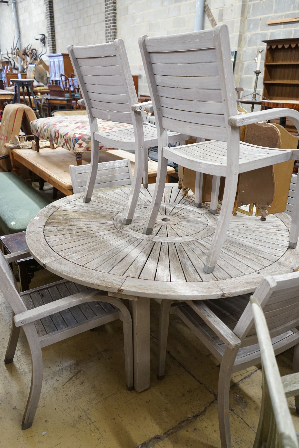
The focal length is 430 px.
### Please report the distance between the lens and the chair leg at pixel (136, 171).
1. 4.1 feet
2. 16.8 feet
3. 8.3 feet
3

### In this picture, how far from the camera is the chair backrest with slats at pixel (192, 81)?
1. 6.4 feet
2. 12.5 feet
1

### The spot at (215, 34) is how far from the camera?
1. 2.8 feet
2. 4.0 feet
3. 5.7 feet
3

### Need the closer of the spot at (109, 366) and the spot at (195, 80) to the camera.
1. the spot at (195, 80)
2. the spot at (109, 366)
1

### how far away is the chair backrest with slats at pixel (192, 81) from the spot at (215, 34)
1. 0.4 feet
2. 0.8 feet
2

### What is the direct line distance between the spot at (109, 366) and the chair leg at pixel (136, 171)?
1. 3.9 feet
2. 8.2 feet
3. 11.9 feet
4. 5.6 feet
1

